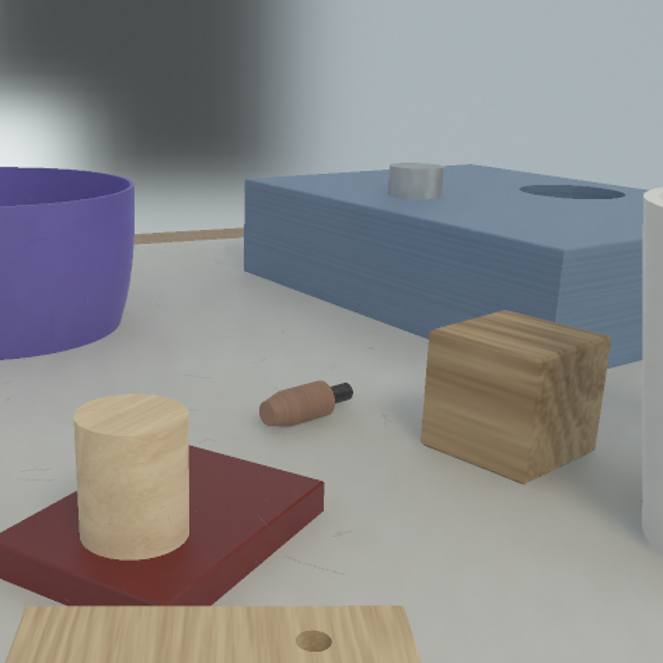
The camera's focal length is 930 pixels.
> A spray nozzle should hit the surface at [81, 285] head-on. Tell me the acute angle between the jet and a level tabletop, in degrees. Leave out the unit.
7
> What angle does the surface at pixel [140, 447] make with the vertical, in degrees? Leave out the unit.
0
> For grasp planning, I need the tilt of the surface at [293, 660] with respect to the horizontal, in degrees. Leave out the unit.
0
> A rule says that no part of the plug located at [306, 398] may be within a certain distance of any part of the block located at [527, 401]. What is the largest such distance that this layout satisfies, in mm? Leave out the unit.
29
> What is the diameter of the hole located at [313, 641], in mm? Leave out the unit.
5
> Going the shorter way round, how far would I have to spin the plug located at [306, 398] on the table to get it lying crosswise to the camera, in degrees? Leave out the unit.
43
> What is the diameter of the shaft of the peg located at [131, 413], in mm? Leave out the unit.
23
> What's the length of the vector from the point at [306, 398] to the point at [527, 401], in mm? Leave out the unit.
66
